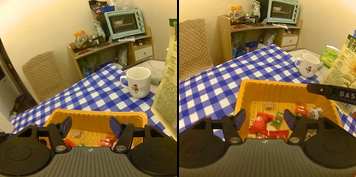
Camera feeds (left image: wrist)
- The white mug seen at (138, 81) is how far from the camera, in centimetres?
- roughly 27.6 cm
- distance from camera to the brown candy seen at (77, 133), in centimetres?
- roughly 28.6 cm
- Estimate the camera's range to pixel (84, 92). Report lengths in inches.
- roughly 17.6 in
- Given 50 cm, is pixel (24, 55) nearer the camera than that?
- no
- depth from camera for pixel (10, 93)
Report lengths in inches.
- roughly 89.6 in
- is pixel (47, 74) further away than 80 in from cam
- no
